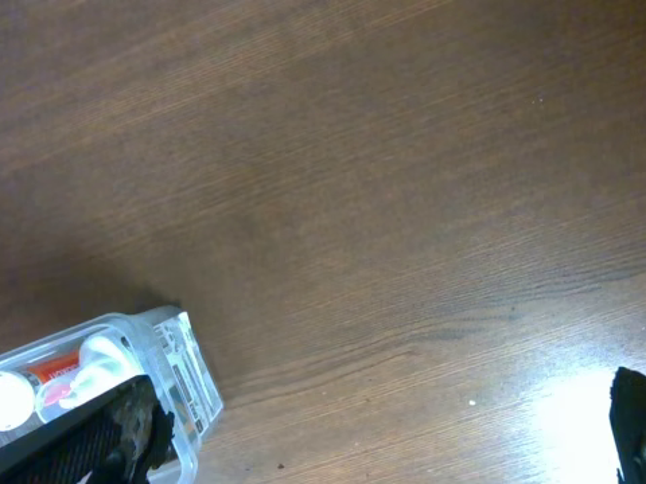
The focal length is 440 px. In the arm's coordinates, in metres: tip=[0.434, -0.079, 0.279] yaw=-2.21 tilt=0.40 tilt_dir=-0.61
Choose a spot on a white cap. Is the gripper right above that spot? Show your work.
White cap: at (2, 398)
Spot straight below the gripper: (373, 270)
Gap right in the picture ≈ -0.213 m
Gap up in the picture ≈ -0.061 m
Picture right, in the arm's axes = (cos(yaw), sin(yaw)) = (cos(-2.21), sin(-2.21)) = (-0.597, -0.803)
Picture up, in the arm's axes = (-sin(yaw), cos(yaw)) = (0.803, -0.597)
Move = gap right × picture right + gap up × picture up = -0.213 × (-0.597, -0.803) + (-0.061) × (0.803, -0.597) = (0.078, 0.207) m
Target = tip + move = (0.434, -0.079) + (0.078, 0.207) = (0.512, 0.128) m
Distance to move = √(0.078² + 0.207²) = 0.221 m
Lined up (within 0.02 m)? 0.221 ≥ 0.02, so no
